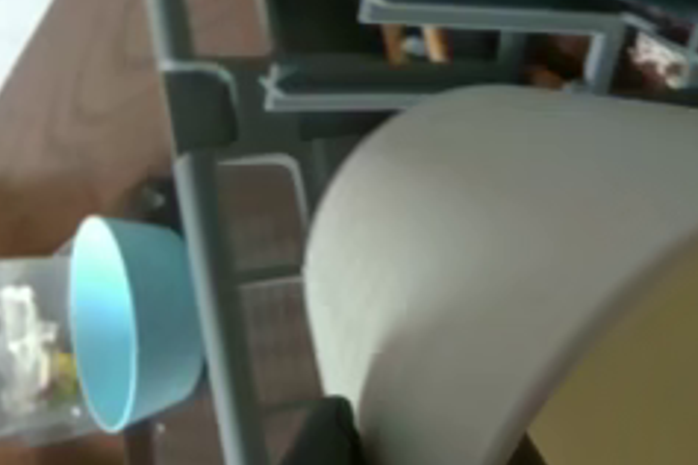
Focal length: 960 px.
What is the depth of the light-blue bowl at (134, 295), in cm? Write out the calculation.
True size ~ 10.5 cm
Edge pixels: (118, 220), (148, 415)
Size in the image = sqrt((148 - 118)**2 + (415 - 220)**2) = 197 px
Depth = focal length * true size / size in the image = 960 * 10.5 / 197 = 51.2 cm
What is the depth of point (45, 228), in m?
0.829
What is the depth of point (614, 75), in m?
0.268
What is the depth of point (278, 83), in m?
0.254
